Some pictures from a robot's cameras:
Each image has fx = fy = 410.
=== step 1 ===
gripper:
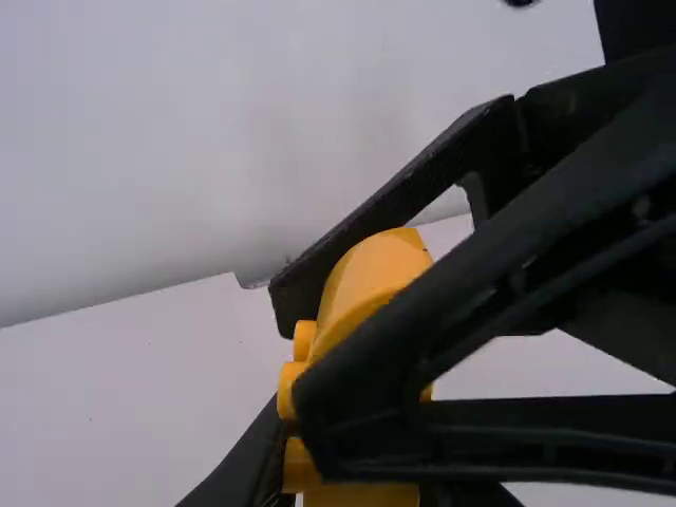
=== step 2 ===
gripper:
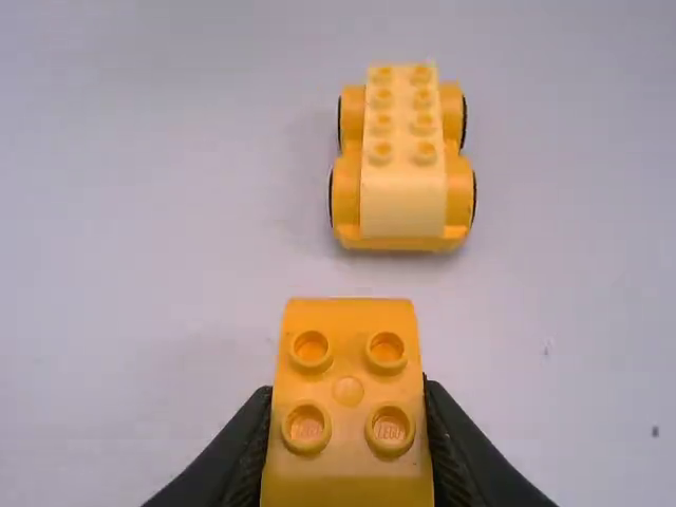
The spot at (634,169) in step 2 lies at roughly 19.6 centimetres from the camera.
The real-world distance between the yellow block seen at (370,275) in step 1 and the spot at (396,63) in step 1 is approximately 37.8 centimetres.
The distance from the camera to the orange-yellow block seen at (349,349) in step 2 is 9.1 centimetres.
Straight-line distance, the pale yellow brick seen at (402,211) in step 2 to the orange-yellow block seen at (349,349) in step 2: 7.6 centimetres.
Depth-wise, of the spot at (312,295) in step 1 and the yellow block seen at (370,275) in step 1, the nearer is the yellow block seen at (370,275) in step 1.
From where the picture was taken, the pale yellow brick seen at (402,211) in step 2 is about 15.4 centimetres away.
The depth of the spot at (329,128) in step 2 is 22.2 centimetres.
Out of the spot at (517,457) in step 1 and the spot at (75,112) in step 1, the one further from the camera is the spot at (75,112) in step 1.
